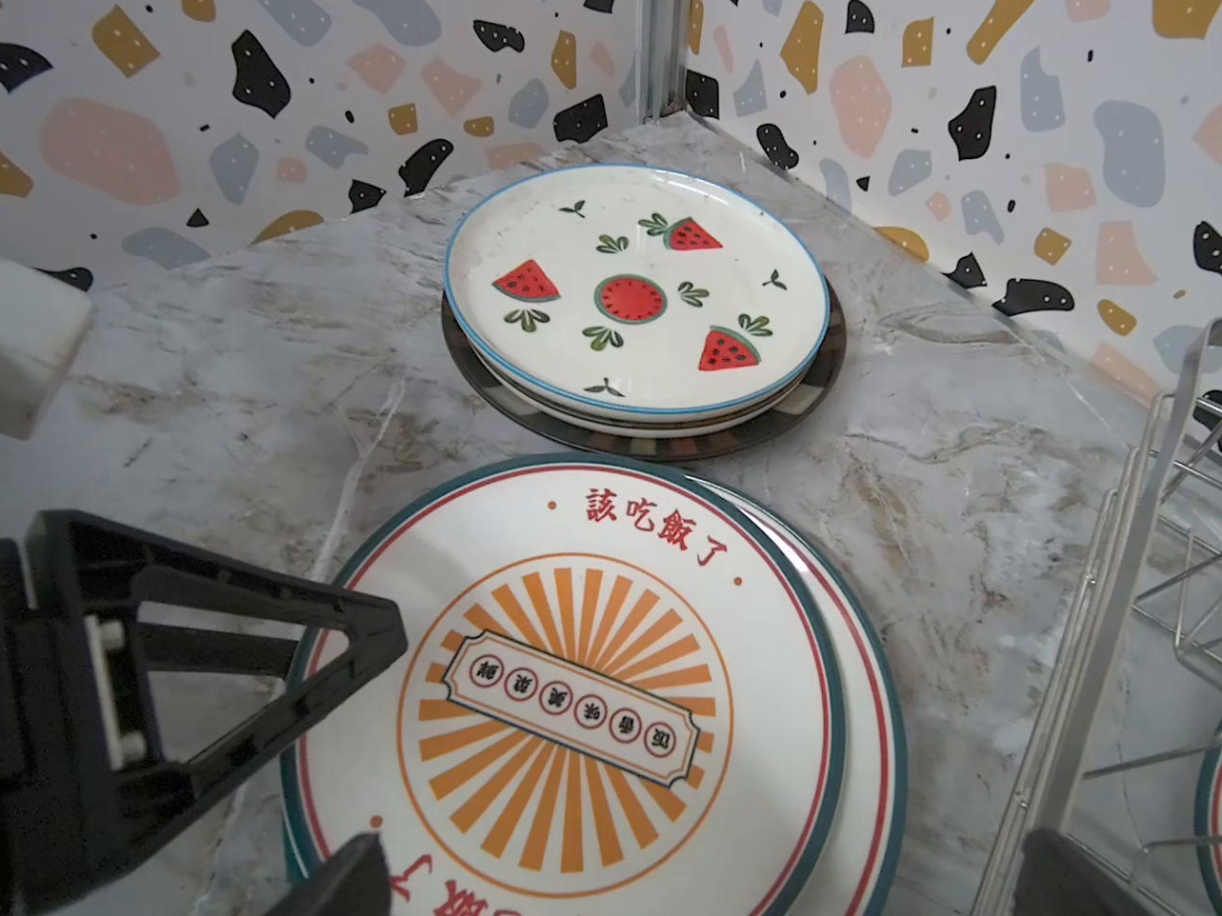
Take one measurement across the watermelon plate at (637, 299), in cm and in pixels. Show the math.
Real span ≈ 3.9 cm
Edge pixels: (595, 299), (666, 299)
Span in pixels = 666 - 595 = 71 px
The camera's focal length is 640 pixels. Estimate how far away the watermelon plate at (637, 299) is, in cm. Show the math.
Distance = focal length · real span / span in pixels = 640 · 3.9 / 71 = 35.2 cm
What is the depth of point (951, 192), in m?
0.466
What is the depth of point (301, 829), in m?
0.186
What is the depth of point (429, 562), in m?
0.239
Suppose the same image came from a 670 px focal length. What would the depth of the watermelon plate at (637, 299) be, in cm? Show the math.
Distance = focal length · real span / span in pixels = 670 · 3.9 / 71 = 36.8 cm
